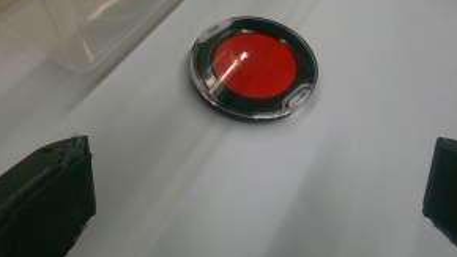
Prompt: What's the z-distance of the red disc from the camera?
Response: ~0.170 m

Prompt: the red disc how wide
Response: ~0.041 m

